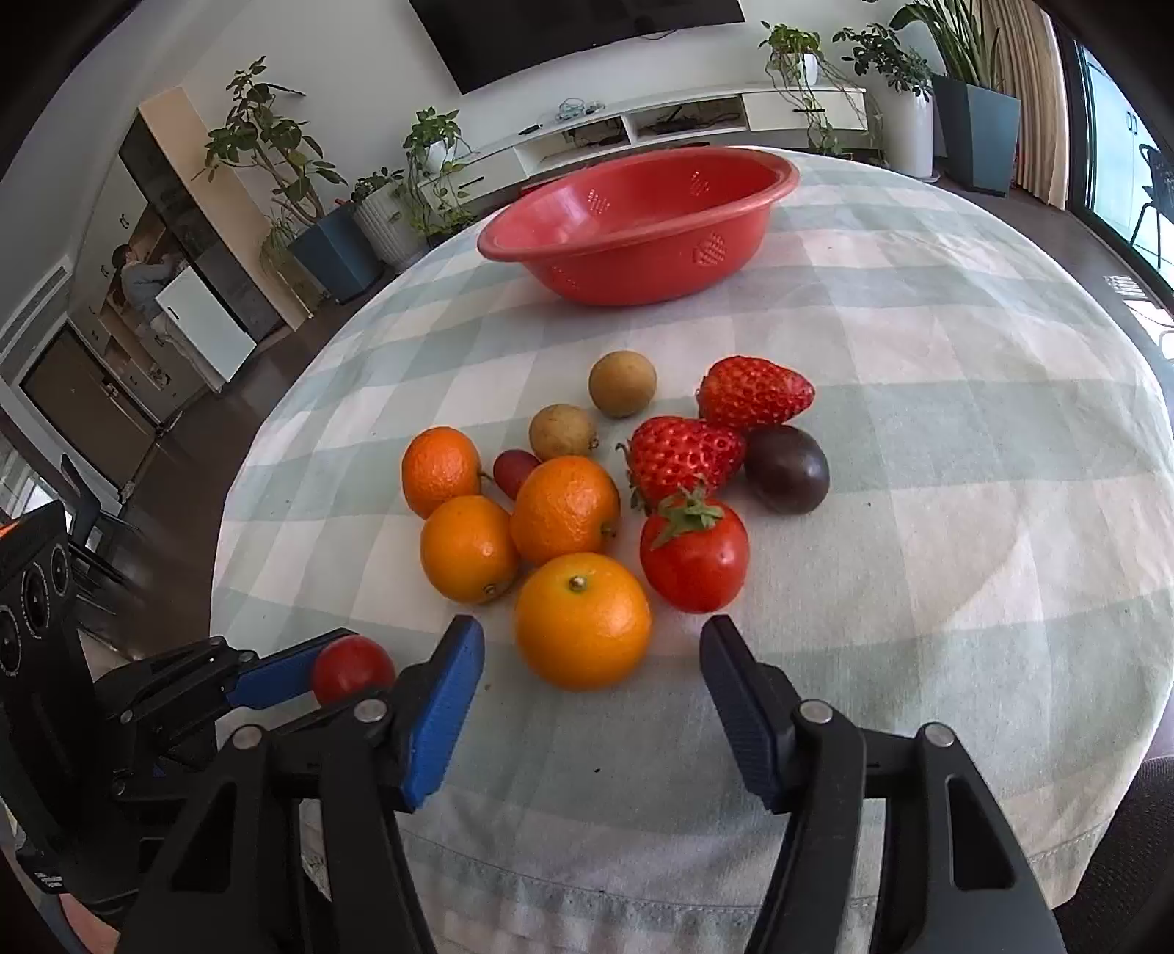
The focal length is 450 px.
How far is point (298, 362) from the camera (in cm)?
197.2
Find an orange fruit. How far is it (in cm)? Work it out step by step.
Location: (580, 614)
Edges: (583, 552), (583, 690)
Size in the image = 690 - 552 = 138 px
Real size ≈ 3.6 cm
Distance from the camera = focal length * real size / size in the image = 450 * 3.6 / 138 = 11.7 cm
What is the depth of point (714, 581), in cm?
11.3
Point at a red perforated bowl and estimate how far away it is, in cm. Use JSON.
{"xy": [654, 227], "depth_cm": 16.1}
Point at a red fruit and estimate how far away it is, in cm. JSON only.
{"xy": [743, 392], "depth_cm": 13.5}
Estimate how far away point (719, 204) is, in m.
0.256
